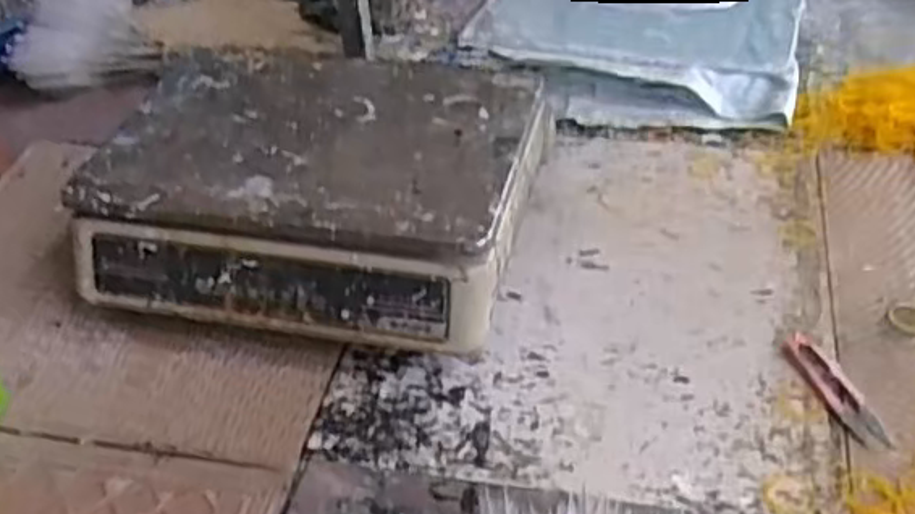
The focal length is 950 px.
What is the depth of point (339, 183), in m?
0.656
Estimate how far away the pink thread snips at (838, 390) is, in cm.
62.8
